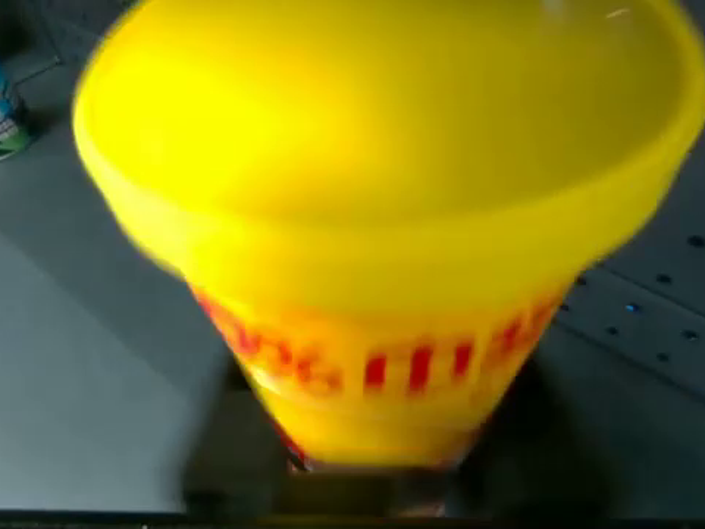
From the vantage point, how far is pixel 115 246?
30.3 cm

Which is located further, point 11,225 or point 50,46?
point 50,46

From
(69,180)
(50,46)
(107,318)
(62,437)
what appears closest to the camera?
(62,437)

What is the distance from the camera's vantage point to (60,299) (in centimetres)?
27.7

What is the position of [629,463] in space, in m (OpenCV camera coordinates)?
(0.127, 0.091, 0.227)

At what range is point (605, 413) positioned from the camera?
240 millimetres

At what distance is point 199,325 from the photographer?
10.55 inches

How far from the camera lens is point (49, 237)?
1.009 feet

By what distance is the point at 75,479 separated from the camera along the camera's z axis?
21.6 centimetres

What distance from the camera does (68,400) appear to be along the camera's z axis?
240mm

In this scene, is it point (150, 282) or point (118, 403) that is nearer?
point (118, 403)

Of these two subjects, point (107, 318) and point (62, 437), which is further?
point (107, 318)

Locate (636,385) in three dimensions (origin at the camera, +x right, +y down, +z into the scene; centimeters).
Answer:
(14.2, 6.1, 24.8)

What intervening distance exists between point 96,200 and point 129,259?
6.5 centimetres

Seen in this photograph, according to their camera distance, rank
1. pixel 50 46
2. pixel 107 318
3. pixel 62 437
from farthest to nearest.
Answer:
pixel 50 46
pixel 107 318
pixel 62 437

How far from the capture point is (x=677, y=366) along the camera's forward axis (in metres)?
0.24

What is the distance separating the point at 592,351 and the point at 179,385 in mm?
216

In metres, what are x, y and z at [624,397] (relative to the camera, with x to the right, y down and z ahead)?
(0.135, 0.066, 0.245)

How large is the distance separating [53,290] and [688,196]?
32.5cm

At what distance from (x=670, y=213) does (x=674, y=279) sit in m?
0.03

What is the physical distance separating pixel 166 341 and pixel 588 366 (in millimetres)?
224

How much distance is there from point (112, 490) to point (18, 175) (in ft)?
0.84

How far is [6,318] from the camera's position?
269 mm
